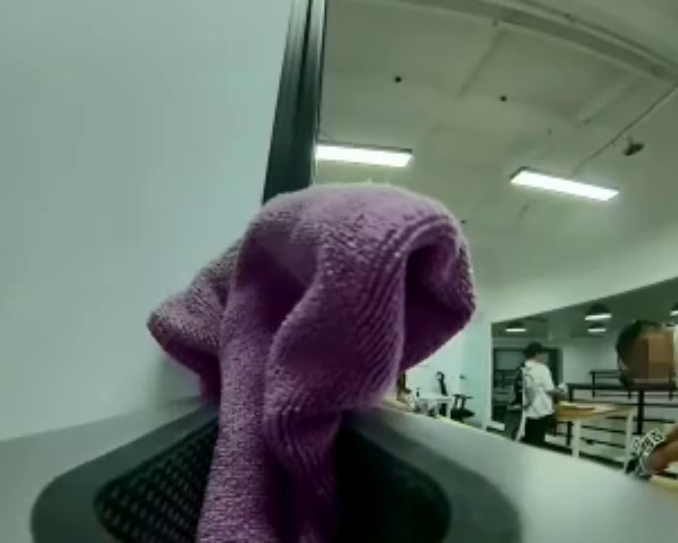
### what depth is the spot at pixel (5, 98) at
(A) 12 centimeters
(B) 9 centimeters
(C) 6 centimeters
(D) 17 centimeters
(A) 12 centimeters

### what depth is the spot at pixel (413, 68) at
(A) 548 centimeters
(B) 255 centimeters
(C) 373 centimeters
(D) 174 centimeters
(B) 255 centimeters

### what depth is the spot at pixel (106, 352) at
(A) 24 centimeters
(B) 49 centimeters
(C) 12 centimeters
(C) 12 centimeters

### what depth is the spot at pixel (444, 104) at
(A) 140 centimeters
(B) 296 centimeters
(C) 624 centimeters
(B) 296 centimeters

